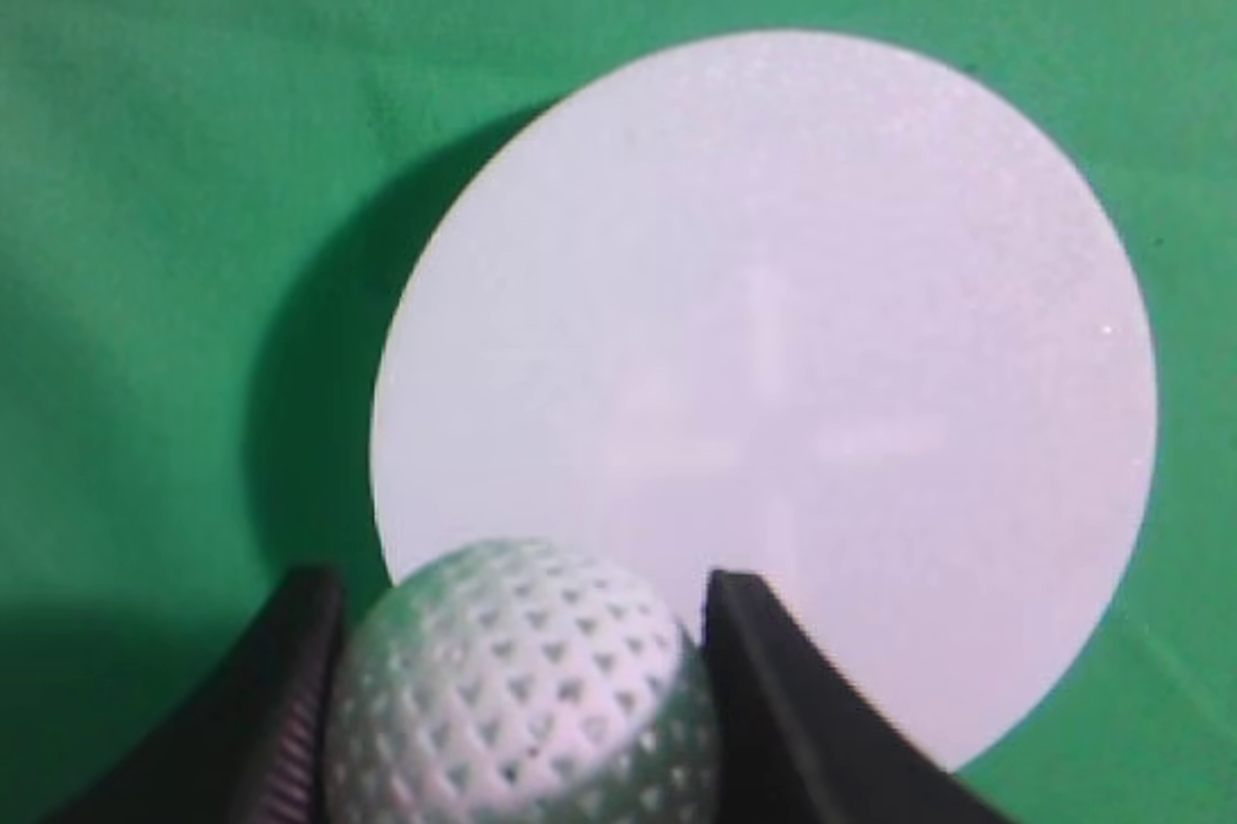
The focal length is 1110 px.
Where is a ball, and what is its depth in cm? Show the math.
Position in the image: (523, 734)
Endpoints: (330, 745), (713, 745)
Apparent size = 713 − 330 = 383 px
Real size ≈ 3.4 cm
Distance from the camera = focal length × real size ÷ apparent size = 1110 × 3.4 ÷ 383 = 9.9 cm
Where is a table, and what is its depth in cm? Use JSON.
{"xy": [37, 271], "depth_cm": 17.9}
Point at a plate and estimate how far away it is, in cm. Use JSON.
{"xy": [806, 364], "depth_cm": 16.7}
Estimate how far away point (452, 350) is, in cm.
16.3
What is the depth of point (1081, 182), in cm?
16.5
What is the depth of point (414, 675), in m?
0.096
